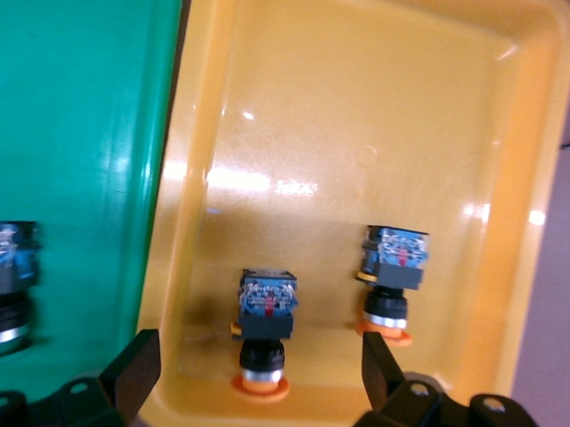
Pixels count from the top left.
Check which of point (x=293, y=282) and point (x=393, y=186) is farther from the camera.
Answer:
point (x=393, y=186)
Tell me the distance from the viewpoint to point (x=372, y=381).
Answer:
130 millimeters
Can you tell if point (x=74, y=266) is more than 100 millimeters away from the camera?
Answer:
yes
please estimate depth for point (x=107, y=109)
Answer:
216 millimeters
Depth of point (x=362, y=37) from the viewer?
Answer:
245 millimeters
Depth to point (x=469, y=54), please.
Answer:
263 millimeters
